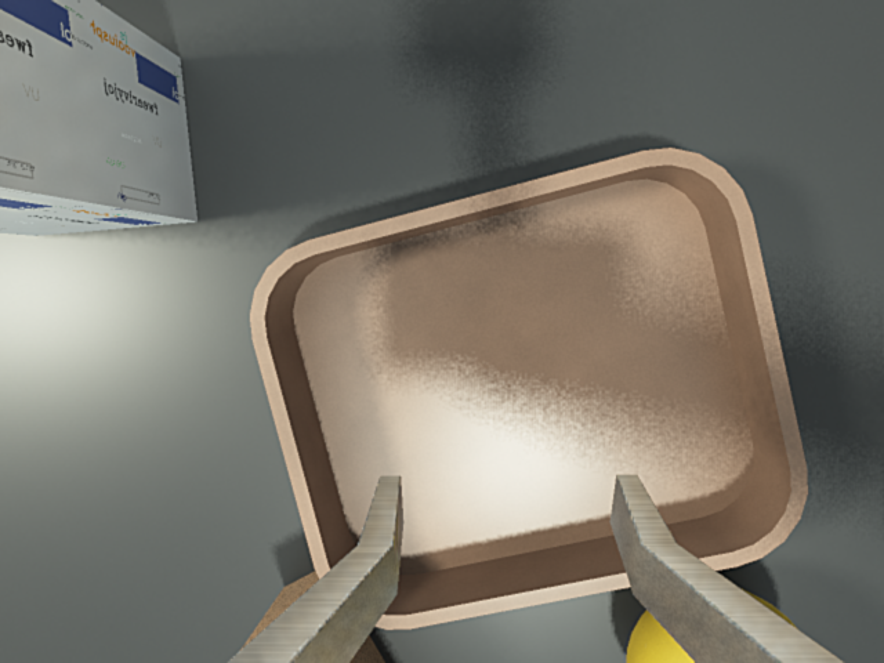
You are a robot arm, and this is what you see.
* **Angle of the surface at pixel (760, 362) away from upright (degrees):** 1
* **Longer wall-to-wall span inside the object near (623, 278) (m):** 0.167
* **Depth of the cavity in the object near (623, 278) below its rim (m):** 0.032
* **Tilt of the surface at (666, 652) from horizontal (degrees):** 65
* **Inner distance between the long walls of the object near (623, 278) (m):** 0.136
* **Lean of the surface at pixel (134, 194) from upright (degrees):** 0
